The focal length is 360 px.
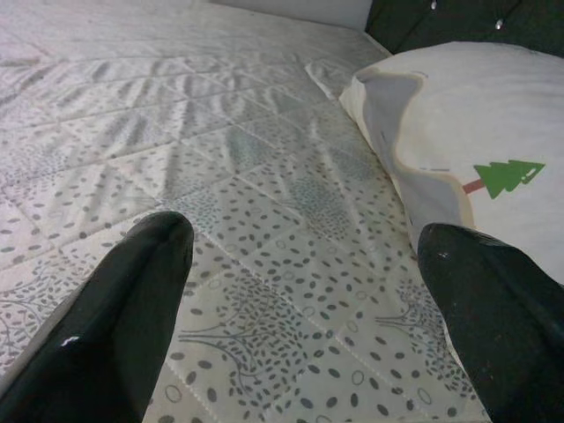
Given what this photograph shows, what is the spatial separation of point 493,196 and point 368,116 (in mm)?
287

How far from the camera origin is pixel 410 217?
1.292ft

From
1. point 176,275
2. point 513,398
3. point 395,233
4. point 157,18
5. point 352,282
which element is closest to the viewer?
point 513,398

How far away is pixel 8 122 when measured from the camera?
15.56 inches

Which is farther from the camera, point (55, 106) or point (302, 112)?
point (302, 112)

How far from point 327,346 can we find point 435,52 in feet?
1.484

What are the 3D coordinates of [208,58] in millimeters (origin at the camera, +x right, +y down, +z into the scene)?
(-162, -307, 717)

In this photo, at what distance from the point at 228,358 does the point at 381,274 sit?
0.165 m

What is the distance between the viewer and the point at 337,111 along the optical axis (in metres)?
0.643

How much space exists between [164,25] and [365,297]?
81.9 centimetres

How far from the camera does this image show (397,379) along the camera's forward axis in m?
0.253

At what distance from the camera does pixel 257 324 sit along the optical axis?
26.1 cm

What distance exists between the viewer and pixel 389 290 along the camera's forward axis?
32.1 centimetres

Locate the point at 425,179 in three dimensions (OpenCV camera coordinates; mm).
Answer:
(140, -32, 368)

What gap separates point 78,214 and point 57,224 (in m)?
0.019

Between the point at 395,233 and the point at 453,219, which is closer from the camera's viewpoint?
the point at 453,219

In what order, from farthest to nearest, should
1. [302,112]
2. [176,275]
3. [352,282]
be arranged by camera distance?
1. [302,112]
2. [352,282]
3. [176,275]

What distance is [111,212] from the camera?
0.318 m

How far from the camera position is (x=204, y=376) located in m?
0.223

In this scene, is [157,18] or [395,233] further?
[157,18]

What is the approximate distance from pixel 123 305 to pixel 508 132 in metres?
0.361

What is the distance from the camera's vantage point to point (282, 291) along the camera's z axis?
11.46 inches

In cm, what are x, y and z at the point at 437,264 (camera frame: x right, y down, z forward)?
(3.8, 1.4, 9.2)
